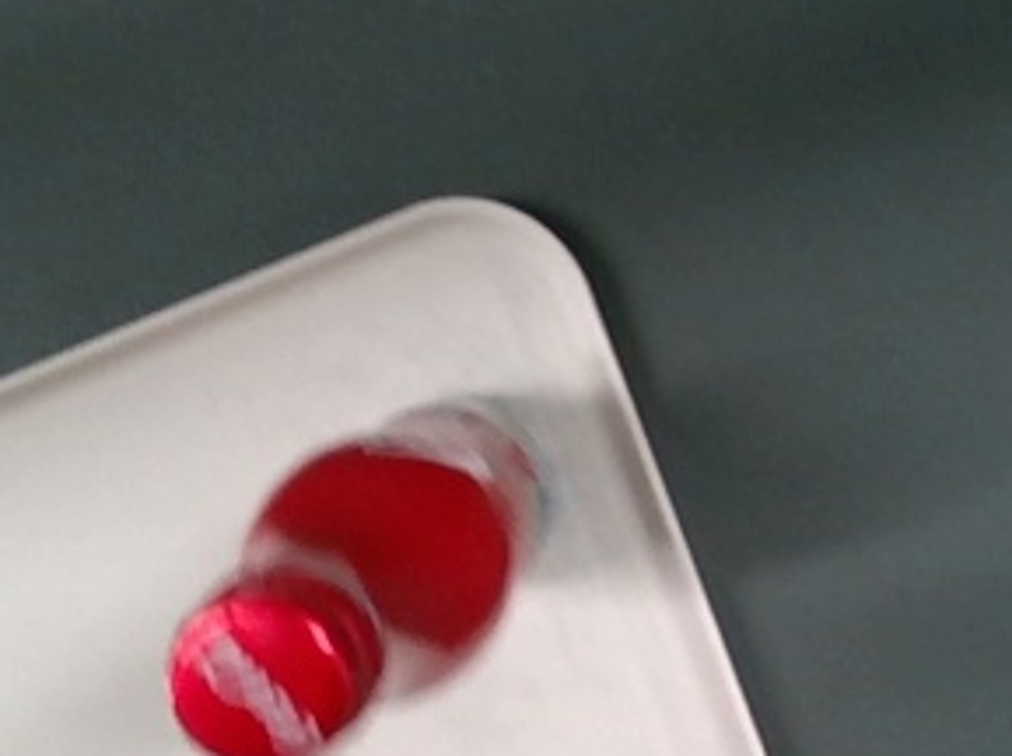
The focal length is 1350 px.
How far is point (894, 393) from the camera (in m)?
0.349
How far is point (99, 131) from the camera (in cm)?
34.9
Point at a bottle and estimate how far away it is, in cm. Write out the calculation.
Position in the image: (379, 558)
Edge pixels: (267, 499), (442, 675)
Size in the image = sqrt((442 - 267)^2 + (675 - 499)^2) = 248 px
True size ≈ 4.4 cm
Distance from the camera = focal length * true size / size in the image = 1350 * 4.4 / 248 = 24.0 cm
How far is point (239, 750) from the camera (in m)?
0.197
